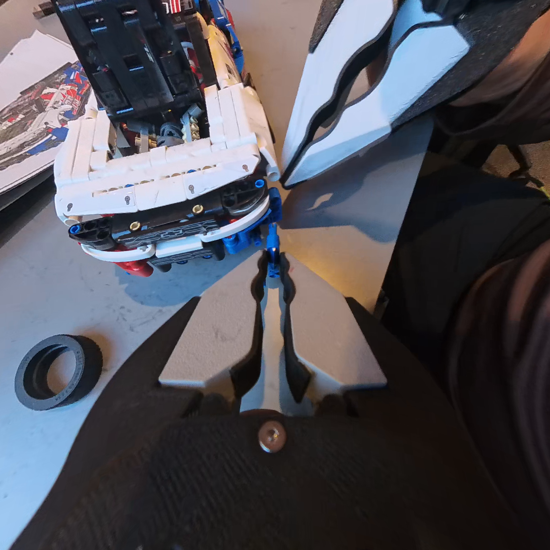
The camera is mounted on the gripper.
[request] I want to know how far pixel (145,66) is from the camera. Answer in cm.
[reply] ~12.3 cm
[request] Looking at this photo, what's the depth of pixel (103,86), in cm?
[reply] ~12.5 cm
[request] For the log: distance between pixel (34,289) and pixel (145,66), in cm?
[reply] ~17.2 cm
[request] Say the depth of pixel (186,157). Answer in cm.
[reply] ~12.0 cm
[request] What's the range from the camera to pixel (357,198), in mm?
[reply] ~186 mm
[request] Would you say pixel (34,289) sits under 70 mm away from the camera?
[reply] no
